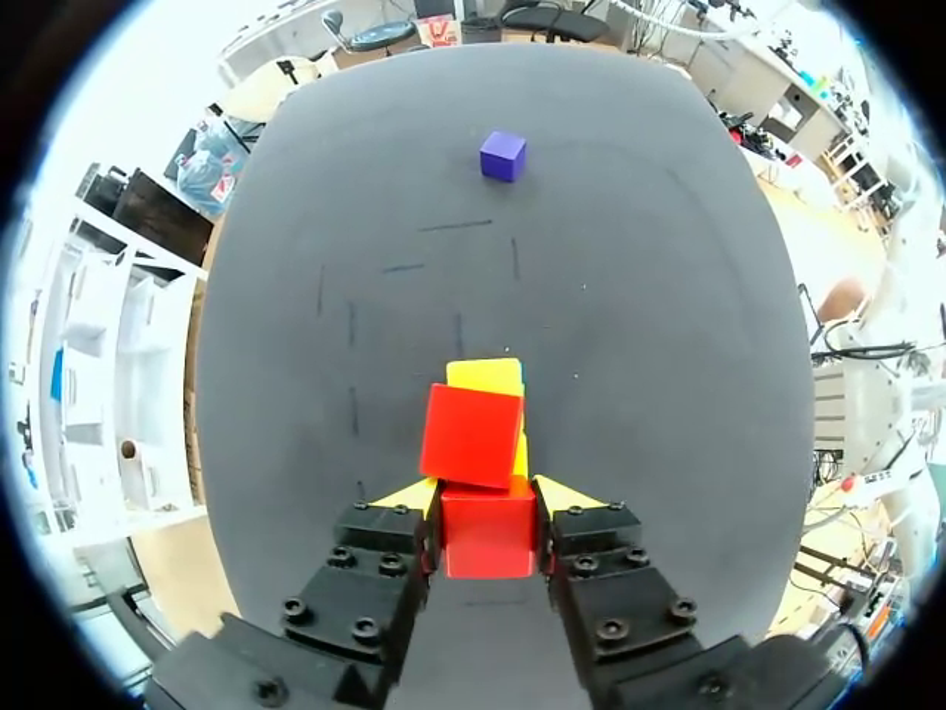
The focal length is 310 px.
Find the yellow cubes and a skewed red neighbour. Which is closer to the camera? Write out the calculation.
Yellow cubes: at (485, 376), depth ~ 13.1 cm
Skewed red neighbour: at (473, 435), depth ~ 9.6 cm
Depths: 9.6 < 13.1
Answer: skewed red neighbour
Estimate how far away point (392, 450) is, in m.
0.21
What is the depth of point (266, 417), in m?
0.22
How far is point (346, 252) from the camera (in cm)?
23.7
